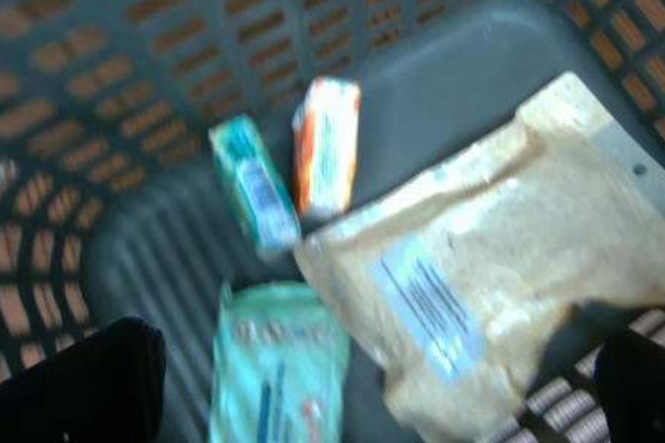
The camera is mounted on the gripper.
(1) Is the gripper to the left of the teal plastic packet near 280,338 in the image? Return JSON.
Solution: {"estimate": false}
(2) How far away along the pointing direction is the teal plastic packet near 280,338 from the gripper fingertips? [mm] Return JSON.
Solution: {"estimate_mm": 136}
